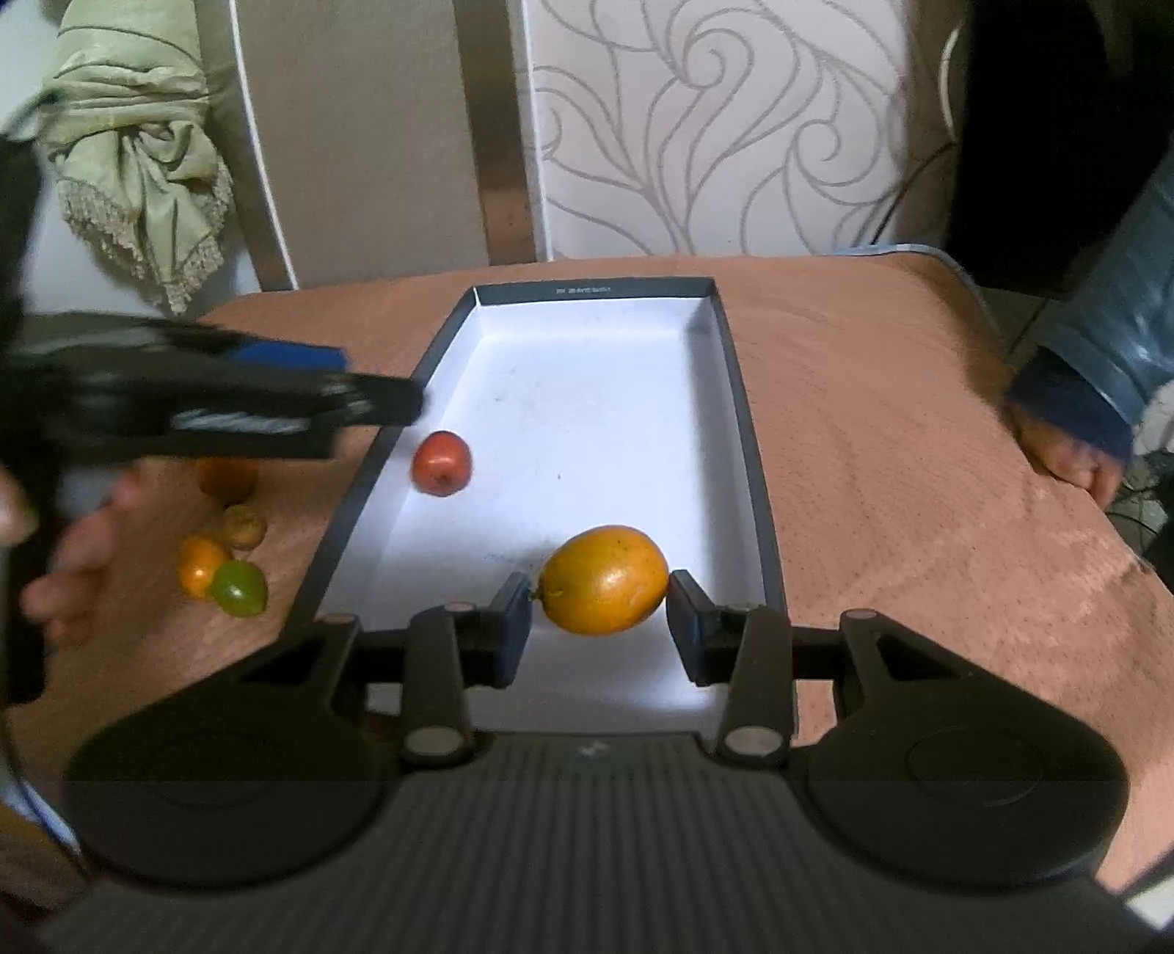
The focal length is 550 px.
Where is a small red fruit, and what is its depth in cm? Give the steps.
Position in the image: (442, 461)
Opposite edges: (441, 431), (441, 497)
Span in pixels = 497 - 431 = 66 px
Actual span: about 3.3 cm
Depth = focal length * actual span / span in pixels = 550 * 3.3 / 66 = 27.5 cm
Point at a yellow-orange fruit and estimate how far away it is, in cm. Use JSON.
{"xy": [602, 579], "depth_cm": 13.6}
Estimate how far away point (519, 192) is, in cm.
52.0
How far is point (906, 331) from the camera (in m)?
0.381
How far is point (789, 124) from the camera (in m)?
0.492
